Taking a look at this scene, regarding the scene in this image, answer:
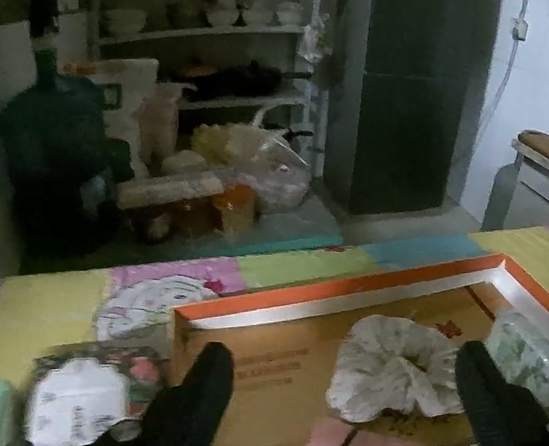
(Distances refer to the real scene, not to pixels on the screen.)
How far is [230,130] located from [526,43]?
1.445 metres

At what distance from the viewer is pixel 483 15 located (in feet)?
5.740

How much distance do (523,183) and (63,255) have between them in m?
1.277

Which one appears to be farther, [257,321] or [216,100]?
[216,100]

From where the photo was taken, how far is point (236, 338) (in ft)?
0.956

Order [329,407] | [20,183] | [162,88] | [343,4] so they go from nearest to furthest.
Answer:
[329,407]
[20,183]
[162,88]
[343,4]

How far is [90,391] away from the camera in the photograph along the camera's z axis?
186 millimetres

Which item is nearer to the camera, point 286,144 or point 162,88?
point 286,144

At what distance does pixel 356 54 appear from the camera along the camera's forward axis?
5.655 ft

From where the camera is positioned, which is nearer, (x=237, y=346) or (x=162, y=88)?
(x=237, y=346)

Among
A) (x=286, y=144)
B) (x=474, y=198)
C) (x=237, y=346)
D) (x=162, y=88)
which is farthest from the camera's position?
(x=474, y=198)

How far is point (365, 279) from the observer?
0.309 metres

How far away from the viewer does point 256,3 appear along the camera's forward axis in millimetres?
1663

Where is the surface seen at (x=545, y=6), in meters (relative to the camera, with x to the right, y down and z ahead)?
(1.163, -1.017, 1.340)

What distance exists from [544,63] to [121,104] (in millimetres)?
1715

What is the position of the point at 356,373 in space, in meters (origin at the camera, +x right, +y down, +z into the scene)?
(0.049, 0.093, 0.235)

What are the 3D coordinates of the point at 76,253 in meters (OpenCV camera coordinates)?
(-0.474, 0.066, 0.884)

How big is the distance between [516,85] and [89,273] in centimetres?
198.0

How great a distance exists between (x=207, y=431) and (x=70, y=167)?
879mm

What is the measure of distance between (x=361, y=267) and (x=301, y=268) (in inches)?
2.25

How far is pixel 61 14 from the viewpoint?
3.778ft

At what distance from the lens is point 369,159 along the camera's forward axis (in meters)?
1.920

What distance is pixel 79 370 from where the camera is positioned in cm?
19.8
